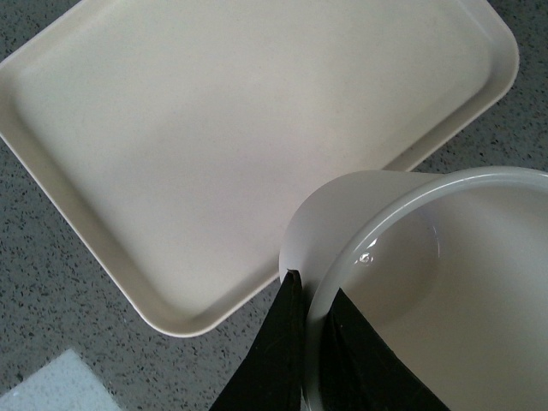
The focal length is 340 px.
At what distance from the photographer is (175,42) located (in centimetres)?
23.3

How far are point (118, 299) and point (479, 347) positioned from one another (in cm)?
20.3

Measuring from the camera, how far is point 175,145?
0.752 ft

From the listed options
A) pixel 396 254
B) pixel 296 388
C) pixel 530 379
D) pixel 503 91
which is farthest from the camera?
pixel 503 91

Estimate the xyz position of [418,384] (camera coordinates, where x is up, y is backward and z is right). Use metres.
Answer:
(-0.031, -0.061, 0.026)

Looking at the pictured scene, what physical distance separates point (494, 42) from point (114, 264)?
294 mm

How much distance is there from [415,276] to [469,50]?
0.170 meters

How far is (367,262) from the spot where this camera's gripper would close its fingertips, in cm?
7.7

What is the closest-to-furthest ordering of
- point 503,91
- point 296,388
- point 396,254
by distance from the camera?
1. point 296,388
2. point 396,254
3. point 503,91

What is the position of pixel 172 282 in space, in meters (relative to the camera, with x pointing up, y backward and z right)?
(-0.047, -0.223, -0.066)

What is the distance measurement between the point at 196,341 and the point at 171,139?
135 millimetres

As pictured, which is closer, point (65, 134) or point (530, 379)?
point (530, 379)

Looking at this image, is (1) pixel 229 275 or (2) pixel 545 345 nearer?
(2) pixel 545 345

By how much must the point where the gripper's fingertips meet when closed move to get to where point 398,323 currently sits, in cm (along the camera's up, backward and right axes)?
(-3.3, -6.1, 5.1)

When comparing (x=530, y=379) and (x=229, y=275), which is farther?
(x=229, y=275)

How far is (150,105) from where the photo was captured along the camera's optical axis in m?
0.231

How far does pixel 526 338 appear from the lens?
4.88 inches

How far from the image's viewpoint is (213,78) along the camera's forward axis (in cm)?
23.1

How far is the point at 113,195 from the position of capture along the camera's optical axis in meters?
0.227

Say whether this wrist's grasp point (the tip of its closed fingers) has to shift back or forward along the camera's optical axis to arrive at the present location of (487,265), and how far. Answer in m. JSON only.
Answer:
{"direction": "forward", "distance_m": 0.038}

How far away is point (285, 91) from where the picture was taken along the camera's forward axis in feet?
0.754

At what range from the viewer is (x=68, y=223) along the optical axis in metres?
0.224

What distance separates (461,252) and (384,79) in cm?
13.4

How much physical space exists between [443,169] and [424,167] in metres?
0.013

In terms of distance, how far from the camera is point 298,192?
22.6 cm

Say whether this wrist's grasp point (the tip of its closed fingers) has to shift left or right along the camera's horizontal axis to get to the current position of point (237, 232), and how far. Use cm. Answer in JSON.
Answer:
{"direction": "left", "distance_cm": 3.2}

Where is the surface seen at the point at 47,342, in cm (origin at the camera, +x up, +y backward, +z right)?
(-8.5, -22.0, -14.7)
